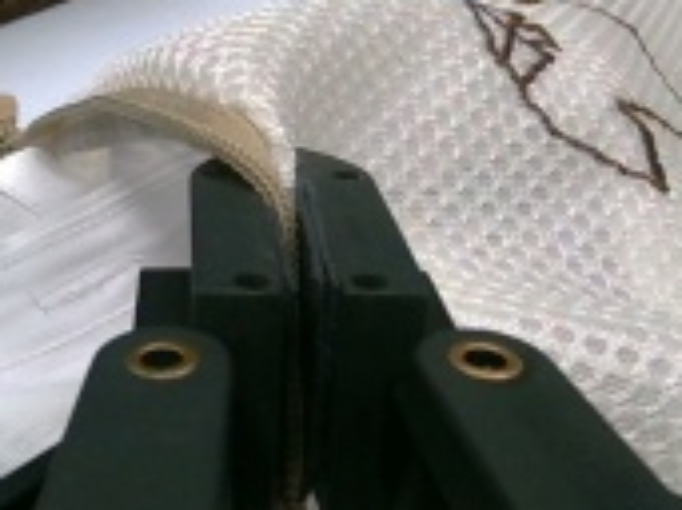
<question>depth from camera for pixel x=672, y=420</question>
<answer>~15.0 centimetres.</answer>
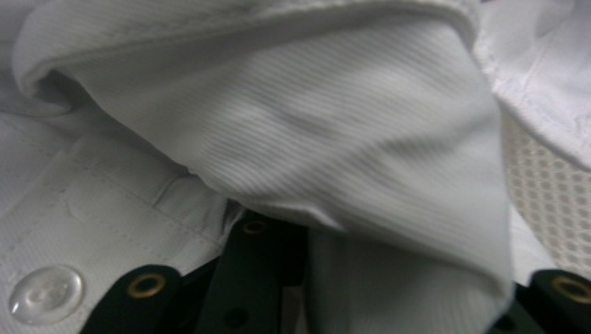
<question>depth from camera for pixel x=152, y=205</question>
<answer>~11.9 centimetres.</answer>
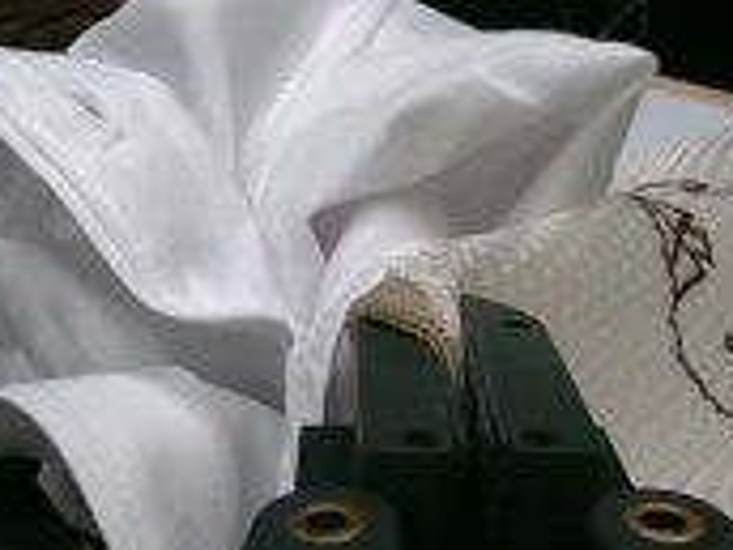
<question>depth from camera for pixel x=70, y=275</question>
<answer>~15.7 centimetres.</answer>
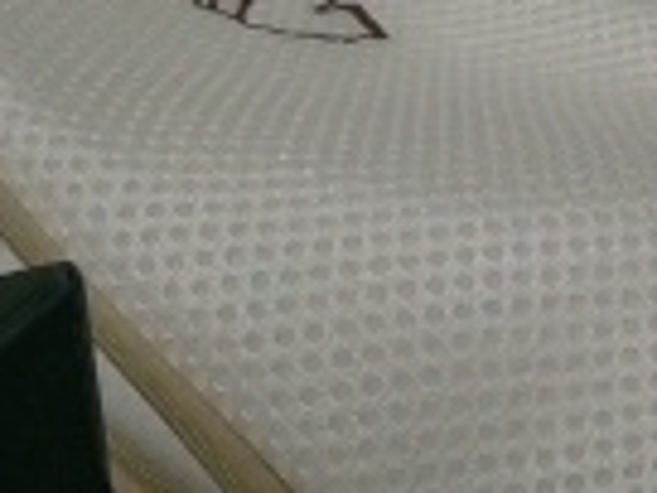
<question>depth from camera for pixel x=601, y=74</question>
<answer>~20.4 centimetres.</answer>
